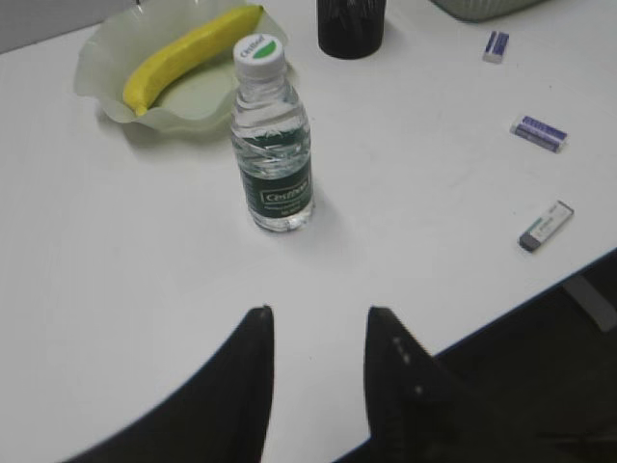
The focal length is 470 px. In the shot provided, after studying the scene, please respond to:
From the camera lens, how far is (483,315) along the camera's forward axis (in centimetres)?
35.8

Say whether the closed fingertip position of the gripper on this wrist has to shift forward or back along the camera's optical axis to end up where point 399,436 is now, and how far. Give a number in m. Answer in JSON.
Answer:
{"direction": "back", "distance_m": 0.037}

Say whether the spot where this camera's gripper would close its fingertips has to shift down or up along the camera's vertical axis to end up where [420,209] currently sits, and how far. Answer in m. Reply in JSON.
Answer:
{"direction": "up", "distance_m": 0.038}

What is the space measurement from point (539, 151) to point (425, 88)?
135mm

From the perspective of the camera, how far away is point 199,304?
1.226 feet

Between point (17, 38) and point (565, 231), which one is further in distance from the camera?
point (17, 38)

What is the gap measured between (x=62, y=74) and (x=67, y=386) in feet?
1.217

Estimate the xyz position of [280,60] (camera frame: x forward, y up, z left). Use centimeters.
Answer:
(28.9, 9.3, 1.8)

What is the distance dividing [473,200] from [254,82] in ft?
0.758

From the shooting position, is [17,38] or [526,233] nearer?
[526,233]

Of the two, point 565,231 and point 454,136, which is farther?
point 454,136

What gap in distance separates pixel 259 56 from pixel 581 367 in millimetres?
1071

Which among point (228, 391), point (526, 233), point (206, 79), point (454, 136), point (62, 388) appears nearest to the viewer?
point (228, 391)

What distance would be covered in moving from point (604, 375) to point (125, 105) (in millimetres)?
1088

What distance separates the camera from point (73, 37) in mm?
597

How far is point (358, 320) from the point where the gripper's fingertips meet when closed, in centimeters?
24.7

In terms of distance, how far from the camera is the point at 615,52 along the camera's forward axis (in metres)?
0.532

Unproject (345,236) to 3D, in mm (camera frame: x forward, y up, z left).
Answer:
(404, -20, -31)

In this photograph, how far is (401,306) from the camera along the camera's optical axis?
36.5 centimetres

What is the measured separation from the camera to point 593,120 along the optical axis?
0.472m

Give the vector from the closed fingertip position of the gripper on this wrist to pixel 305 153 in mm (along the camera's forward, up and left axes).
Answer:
(222, 78, 6)

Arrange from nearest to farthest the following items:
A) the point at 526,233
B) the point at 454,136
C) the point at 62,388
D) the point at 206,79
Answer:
the point at 62,388, the point at 526,233, the point at 454,136, the point at 206,79

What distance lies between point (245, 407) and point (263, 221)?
313mm

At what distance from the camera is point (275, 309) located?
1.207 feet

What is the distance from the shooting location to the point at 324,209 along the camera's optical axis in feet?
1.385

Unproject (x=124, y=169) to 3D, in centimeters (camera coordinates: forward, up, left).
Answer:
(46.1, 4.2, 17.8)

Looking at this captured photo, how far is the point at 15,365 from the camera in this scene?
1.155 ft
